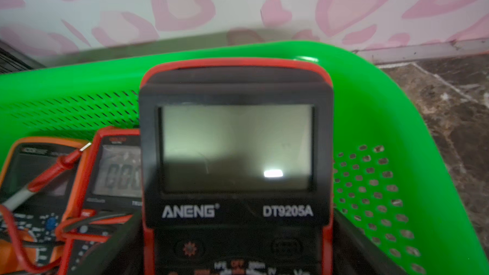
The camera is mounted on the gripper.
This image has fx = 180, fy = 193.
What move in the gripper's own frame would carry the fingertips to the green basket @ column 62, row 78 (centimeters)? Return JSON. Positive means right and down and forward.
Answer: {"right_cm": -13.1, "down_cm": -5.0, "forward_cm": 6.9}
